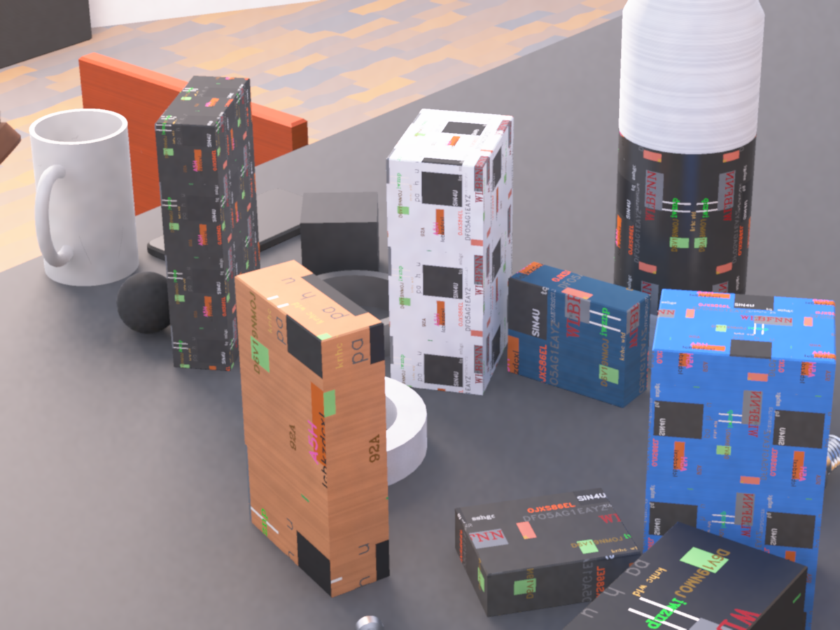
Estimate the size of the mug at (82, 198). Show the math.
Physical size ≈ 13.0 cm
Endpoints: (75, 110), (90, 285)
Apparent size = sqrt((90 - 75)^2 + (285 - 110)^2) = 176 px
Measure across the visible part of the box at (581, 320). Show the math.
Physical size ≈ 7.5 cm
Endpoints: (562, 388), (593, 279)
Apparent size = sqrt((593 - 562)^2 + (388 - 279)^2) = 113 px
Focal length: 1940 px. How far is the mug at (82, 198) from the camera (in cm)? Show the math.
Depth = focal length * physical size / apparent size = 1940 * 13.0 / 176 = 143.3 cm
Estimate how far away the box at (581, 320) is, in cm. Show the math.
Depth = focal length * physical size / apparent size = 1940 * 7.5 / 113 = 128.8 cm
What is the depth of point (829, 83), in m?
1.773
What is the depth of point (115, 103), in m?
2.866
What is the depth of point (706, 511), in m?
1.002
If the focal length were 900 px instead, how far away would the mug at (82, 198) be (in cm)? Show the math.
Depth = focal length * physical size / apparent size = 900 * 13.0 / 176 = 66.5 cm
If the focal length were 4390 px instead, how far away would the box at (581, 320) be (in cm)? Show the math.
Depth = focal length * physical size / apparent size = 4390 * 7.5 / 113 = 291.4 cm
